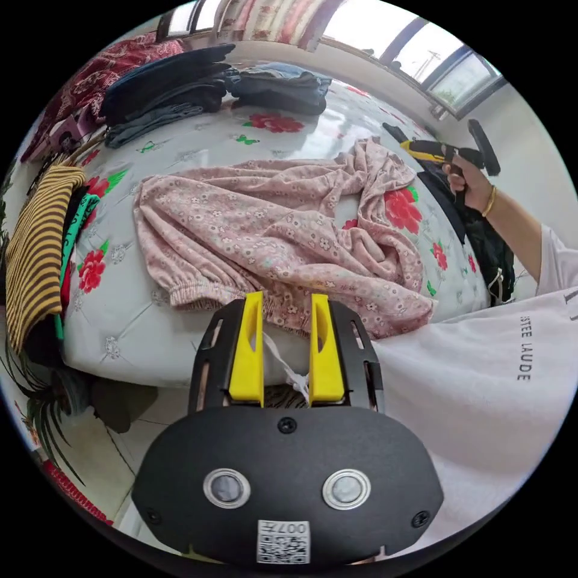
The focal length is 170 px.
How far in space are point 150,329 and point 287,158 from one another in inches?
18.24

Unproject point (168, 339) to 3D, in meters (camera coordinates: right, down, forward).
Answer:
(-0.187, 0.069, 0.212)

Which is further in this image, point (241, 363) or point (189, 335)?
point (189, 335)

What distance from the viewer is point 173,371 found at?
0.681 feet

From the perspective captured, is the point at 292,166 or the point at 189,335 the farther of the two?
the point at 292,166

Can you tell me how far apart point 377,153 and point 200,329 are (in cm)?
74.1

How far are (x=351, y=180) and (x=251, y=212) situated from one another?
0.872 feet

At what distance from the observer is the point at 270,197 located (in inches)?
11.57

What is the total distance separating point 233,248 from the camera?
0.766ft

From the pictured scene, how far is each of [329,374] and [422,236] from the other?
21.20 inches

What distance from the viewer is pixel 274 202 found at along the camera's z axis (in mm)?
295

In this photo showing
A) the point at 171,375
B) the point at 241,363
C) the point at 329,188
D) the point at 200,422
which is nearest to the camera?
the point at 200,422

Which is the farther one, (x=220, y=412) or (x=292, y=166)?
(x=292, y=166)

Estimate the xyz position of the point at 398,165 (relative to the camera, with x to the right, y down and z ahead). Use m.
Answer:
(0.416, -0.497, 0.467)

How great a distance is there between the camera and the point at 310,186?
0.971ft

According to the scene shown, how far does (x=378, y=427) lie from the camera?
4.4cm

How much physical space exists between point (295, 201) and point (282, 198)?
27 millimetres

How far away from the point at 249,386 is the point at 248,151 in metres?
0.472

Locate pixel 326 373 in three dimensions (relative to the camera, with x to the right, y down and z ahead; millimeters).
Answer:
(16, 36, 71)

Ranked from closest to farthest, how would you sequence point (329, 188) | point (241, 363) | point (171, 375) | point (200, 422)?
point (200, 422)
point (241, 363)
point (171, 375)
point (329, 188)

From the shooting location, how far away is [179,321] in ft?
0.720

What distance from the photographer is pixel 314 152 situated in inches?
14.47

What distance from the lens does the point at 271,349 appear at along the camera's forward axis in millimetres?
241
